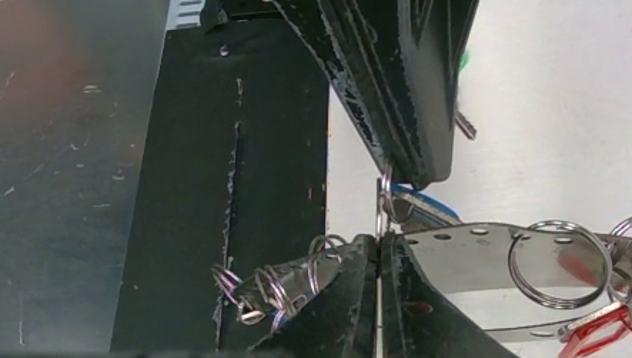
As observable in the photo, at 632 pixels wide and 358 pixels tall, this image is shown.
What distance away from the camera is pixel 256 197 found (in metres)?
0.403

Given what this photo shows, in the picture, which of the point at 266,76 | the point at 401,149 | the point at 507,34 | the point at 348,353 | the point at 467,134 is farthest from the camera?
the point at 266,76

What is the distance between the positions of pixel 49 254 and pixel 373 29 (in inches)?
14.14

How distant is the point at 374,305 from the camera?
102 millimetres

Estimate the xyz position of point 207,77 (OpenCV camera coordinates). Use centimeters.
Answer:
(-7.6, -7.3, 45.1)

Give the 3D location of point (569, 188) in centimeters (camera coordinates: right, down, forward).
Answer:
(15.3, 0.6, 35.6)

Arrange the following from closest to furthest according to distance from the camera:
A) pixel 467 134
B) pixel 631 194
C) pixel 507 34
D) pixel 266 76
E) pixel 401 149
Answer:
pixel 401 149 < pixel 631 194 < pixel 467 134 < pixel 507 34 < pixel 266 76

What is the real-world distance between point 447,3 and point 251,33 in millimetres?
333

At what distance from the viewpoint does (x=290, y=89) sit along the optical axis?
43.2cm

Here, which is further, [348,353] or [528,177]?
[528,177]

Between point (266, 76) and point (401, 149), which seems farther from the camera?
point (266, 76)

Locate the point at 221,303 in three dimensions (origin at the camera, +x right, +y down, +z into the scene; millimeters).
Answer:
(-55, 74, 376)

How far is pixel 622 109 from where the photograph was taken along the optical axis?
1.215ft

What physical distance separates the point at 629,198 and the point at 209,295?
258mm

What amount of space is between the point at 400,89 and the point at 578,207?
265mm

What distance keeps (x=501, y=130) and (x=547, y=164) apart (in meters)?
0.037

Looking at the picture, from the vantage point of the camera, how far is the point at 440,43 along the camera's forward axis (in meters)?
0.141

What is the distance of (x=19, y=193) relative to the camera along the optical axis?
1.459 feet

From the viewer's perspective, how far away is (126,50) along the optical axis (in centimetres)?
48.1

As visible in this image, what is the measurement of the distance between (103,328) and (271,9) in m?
0.248

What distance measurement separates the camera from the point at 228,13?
471mm

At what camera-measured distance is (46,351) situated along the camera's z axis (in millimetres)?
390

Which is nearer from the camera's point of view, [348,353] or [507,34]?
[348,353]
